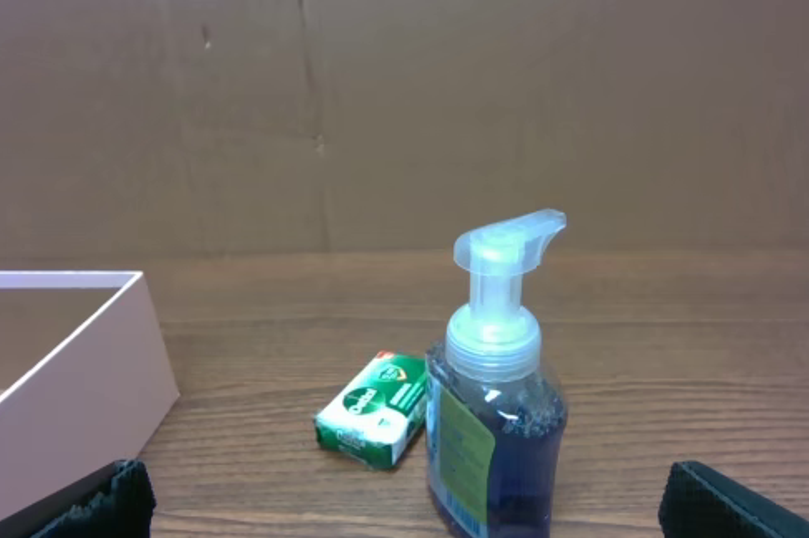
The side-to-side move that centers the gripper on the green packet is 17 mm left.
The side-to-side move that centers the gripper on the bottle is 40 mm right.
The side-to-side move that centers the gripper on the white cap is 39 mm right.
In the gripper's forward direction, the gap from the tips to the bottle measures 117 mm.
